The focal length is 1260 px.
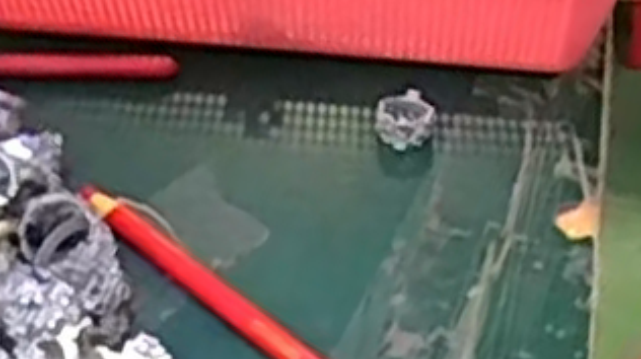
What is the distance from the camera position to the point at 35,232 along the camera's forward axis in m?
0.420

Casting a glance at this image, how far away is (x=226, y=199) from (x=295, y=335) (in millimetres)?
72

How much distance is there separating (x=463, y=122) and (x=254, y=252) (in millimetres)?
100

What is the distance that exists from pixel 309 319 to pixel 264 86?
0.113m

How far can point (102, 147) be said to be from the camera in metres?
0.466

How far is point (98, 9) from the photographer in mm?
486

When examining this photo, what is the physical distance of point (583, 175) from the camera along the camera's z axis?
17.92 inches

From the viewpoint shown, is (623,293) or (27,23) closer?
(27,23)

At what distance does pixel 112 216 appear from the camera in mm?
432

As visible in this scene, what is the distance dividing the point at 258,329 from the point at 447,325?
0.200 feet

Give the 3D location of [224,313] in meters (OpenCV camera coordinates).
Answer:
(-0.031, 0.043, 0.408)

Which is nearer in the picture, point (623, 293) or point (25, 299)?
point (25, 299)

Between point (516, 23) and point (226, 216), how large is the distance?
12.7 centimetres

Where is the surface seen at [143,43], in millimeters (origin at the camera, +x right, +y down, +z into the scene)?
(-69, -53, 496)

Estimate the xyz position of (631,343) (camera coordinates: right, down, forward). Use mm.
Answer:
(332, 176, 1332)

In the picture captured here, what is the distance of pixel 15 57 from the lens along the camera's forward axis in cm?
49.1

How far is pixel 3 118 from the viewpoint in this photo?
460 mm

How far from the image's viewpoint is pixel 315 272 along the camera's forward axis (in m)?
0.424

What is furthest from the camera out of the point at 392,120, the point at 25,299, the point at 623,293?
the point at 623,293

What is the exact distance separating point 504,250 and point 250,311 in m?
0.091

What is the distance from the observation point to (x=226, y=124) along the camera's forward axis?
0.475 metres

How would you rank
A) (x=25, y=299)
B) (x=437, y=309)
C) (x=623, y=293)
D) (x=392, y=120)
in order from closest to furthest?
(x=25, y=299)
(x=437, y=309)
(x=392, y=120)
(x=623, y=293)

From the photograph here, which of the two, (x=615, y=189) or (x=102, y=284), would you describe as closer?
(x=102, y=284)
